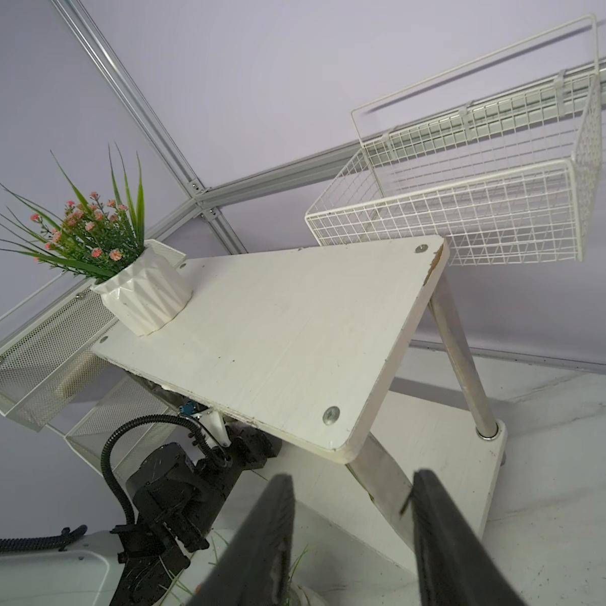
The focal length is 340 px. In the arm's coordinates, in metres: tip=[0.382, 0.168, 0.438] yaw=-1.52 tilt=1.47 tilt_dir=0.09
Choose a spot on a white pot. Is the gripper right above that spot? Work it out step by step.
White pot: at (147, 293)
Where the gripper would land: below the image
Gap right in the image ≈ -0.284 m
Gap up in the image ≈ 0.303 m
Image right, in the arm's axes = (cos(yaw), sin(yaw)) = (cos(-1.52), sin(-1.52)) = (0.051, -0.999)
Image up, in the arm's axes = (-sin(yaw), cos(yaw)) = (0.999, 0.051)
Move = gap right × image right + gap up × image up = -0.284 × (0.051, -0.999) + 0.303 × (0.999, 0.051) = (0.288, 0.299) m
Target = tip + move = (0.382, 0.168) + (0.288, 0.299) = (0.670, 0.467) m
Length of the move = √(0.288² + 0.299²) = 0.415 m
Lined up (within 0.02 m)? 0.415 ≥ 0.02, so no
